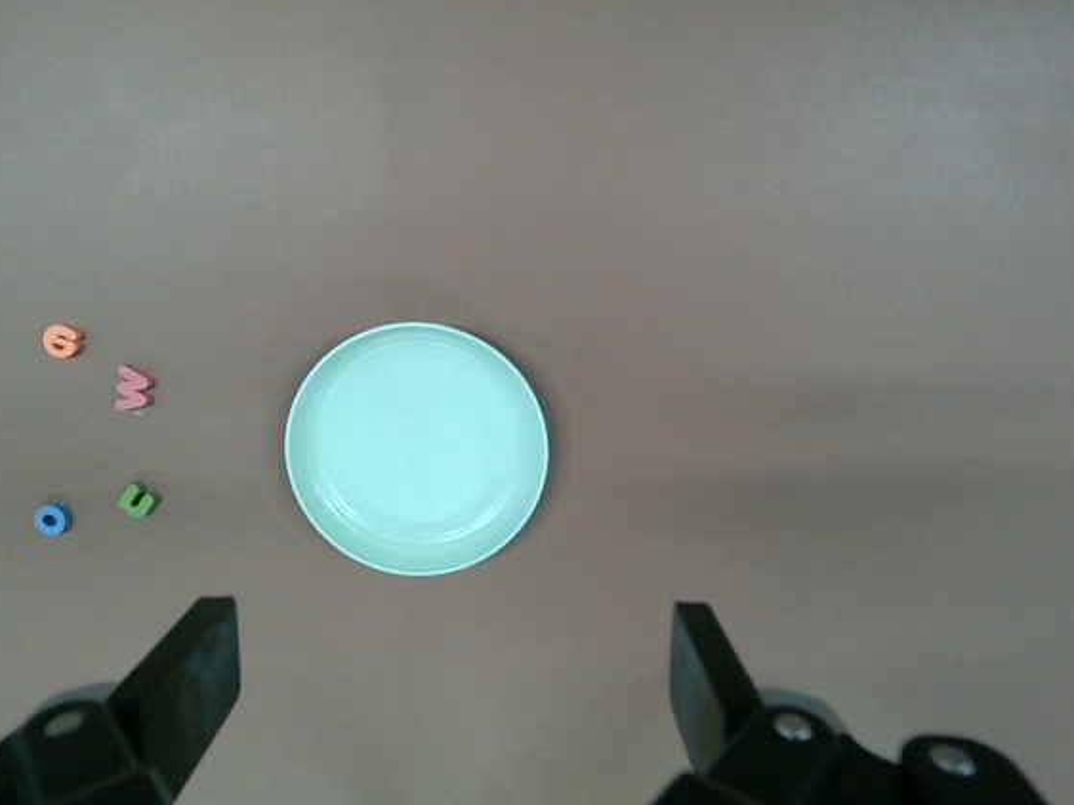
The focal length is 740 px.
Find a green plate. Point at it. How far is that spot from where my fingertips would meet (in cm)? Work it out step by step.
Where the fingertips would meet: at (461, 618), depth ≈ 16.4 cm
Green plate: at (414, 447), depth ≈ 57.6 cm
Forward = object depth − fingertip depth = 57.6 − 16.4 = 41.2 cm
Right of the fingertips ≈ -6.3 cm
Down from the fingertips ≈ 1.6 cm
Distance = √(forward² + right² + down²) = √(41.2² + (-6.3)² + 1.6²) = 41.7 cm
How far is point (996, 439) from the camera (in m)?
0.572
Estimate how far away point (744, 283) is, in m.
0.556
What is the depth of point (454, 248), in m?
0.555
